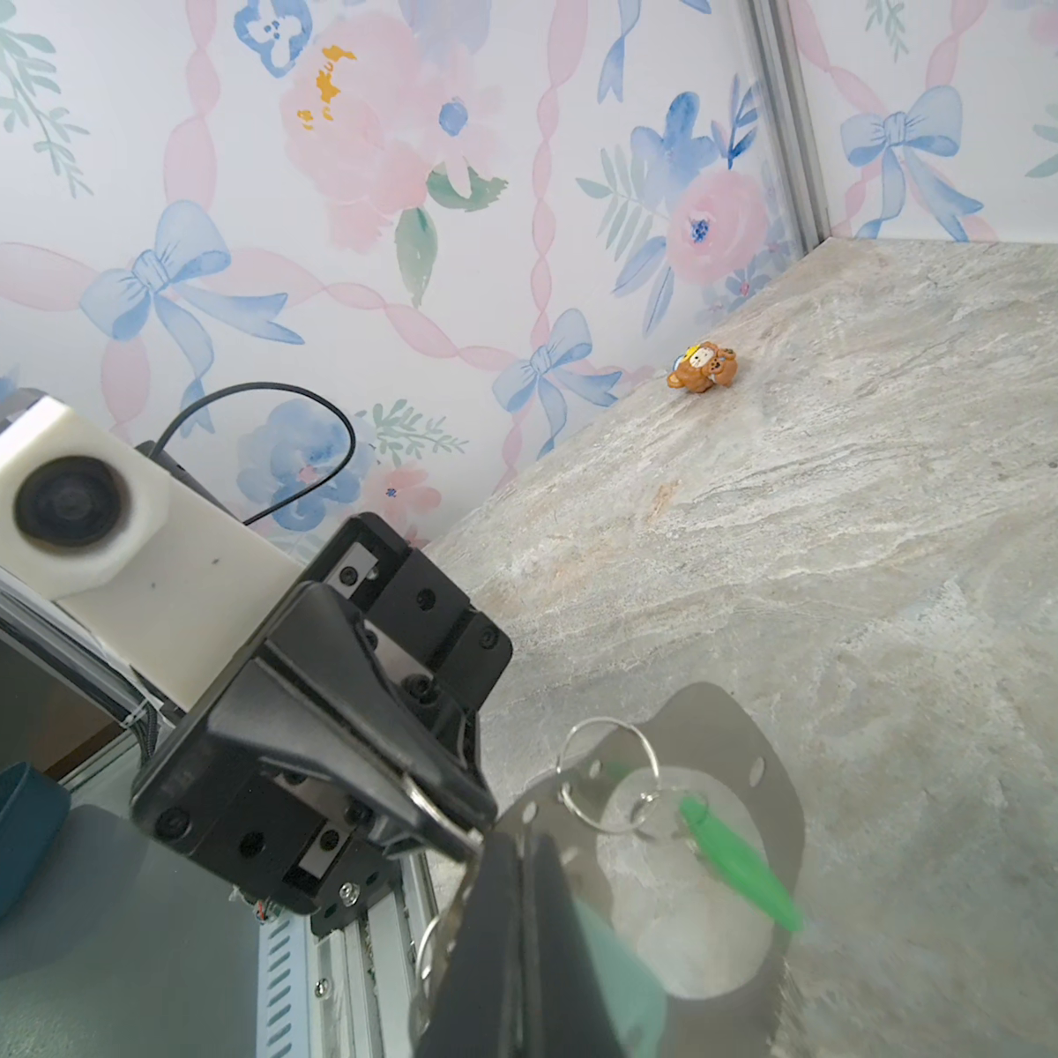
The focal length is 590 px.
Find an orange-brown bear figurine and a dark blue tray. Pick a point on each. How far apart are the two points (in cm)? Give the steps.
Orange-brown bear figurine: at (707, 365), depth ≈ 62.1 cm
Dark blue tray: at (2, 821), depth ≈ 61.6 cm
Gap in the image plane ≈ 85.8 cm
Depth gap = 62.1 − 61.6 = 0.5 cm
Distance = √(gap in the image plane² + depth gap²) = √(85.8² + 0.5²) = 85.8 cm
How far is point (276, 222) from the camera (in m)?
0.585
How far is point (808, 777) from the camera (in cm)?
32.9
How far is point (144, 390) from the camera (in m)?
0.602
